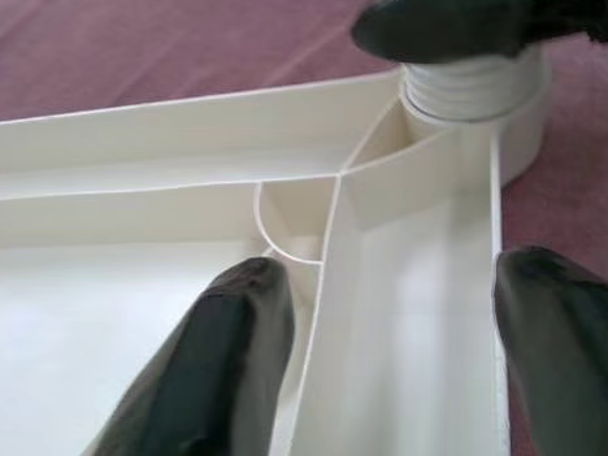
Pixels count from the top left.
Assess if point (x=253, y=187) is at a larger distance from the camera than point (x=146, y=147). no
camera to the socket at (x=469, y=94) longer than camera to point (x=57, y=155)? no
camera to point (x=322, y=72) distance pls approx. 30.1 centimeters
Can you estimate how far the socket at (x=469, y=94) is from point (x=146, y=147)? approx. 16.7 centimeters
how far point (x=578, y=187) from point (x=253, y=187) approx. 12.7 centimeters
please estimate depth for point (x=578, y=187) approx. 20.2 centimeters
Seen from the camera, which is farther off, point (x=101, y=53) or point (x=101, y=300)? point (x=101, y=53)
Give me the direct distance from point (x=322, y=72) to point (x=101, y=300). approx. 16.6 centimeters
